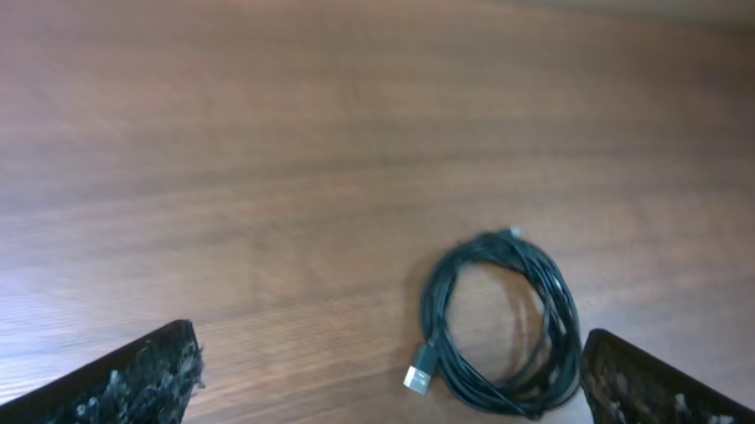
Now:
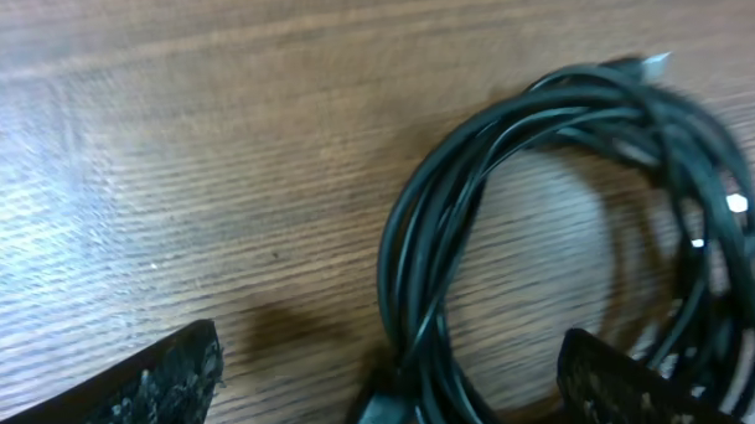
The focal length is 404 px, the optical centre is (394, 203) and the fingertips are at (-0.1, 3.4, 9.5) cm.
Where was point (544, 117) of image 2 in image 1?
[477, 249]
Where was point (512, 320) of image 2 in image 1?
[475, 336]
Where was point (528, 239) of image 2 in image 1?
[478, 302]
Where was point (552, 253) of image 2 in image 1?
[488, 308]
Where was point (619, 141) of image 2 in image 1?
[509, 261]
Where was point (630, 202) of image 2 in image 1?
[519, 288]
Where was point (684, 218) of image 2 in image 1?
[539, 292]
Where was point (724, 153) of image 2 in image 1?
[548, 265]
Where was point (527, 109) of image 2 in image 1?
[470, 247]
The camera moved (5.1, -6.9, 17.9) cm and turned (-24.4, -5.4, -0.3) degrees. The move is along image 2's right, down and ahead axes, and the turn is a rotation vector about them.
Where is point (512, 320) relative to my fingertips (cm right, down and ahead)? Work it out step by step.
Same point in image 1: (475, 336)
Lens distortion: small
Corrected for the turn = (475, 336) rotated by (24.4, 5.4, 0.3) degrees = (511, 161)
Shift in y = 161 − 320 = -159 px
Pixels from centre = 161 − 203 = -42 px
Depth = (focal length × move down − pixels from centre × move ahead) ÷ shift = (404 × (-6.9) − (-42) × 17.9) ÷ (-159) = (-2787.6 − (-751.8)) ÷ (-159) = -2035.8 ÷ (-159) = 12.8 cm
Right of the camera = (x − centre x) × depth ÷ focal length = (512 − 394) × 12.8 ÷ 404 = 3.7 cm
Down from the camera = (y − centre y) × depth ÷ focal length = (320 − 203) × 12.8 ÷ 404 = 3.7 cm
From the fingertips = (right, down, depth) − fingertips = (3.7, 3.7, 12.8) − (-0.1, 3.4, 9.5) = (3.8, 0.3, 3.3) cm
Between the fingers? no
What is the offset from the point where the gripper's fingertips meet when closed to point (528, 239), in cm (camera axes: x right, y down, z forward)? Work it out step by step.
Same point in image 1: (478, 302)
Lens distortion: small
Corrected for the turn = (478, 302) rotated by (24.4, 5.4, 0.3) degrees = (518, 128)
Shift in y = 128 − 239 = -111 px
Pixels from centre = 128 − 203 = -75 px
Depth = (focal length × move down − pixels from centre × move ahead) ÷ shift = (404 × (-6.9) − (-75) × 17.9) ÷ (-111) = (-2787.6 − (-1342.5)) ÷ (-111) = -1445.1 ÷ (-111) = 13.0 cm
Right of the camera = (x − centre x) × depth ÷ focal length = (528 − 394) × 13.0 ÷ 404 = 4.3 cm
Down from the camera = (y − centre y) × depth ÷ focal length = (239 − 203) × 13.0 ÷ 404 = 1.2 cm
From the fingertips = (right, down, depth) − fingertips = (4.3, 1.2, 13.0) − (-0.1, 3.4, 9.5) = (4.4, -2.2, 3.5) cm
Between the fingers? no
